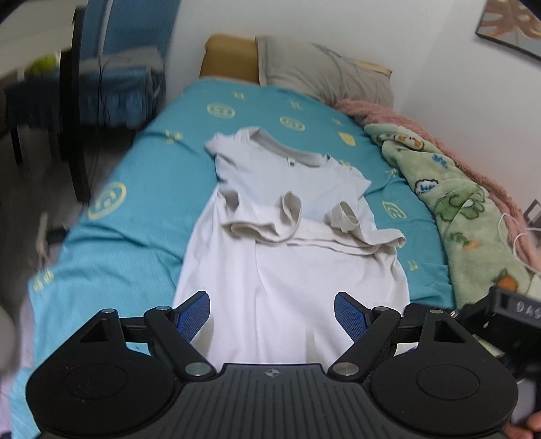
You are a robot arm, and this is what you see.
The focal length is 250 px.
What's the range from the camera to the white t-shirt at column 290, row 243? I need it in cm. 28.5
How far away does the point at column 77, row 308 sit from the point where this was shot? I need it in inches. 7.2
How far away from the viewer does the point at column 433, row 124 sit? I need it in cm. 97.6
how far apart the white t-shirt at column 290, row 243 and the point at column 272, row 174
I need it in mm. 157
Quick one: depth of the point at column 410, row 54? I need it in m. 0.946
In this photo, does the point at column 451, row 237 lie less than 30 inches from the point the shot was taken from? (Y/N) Y
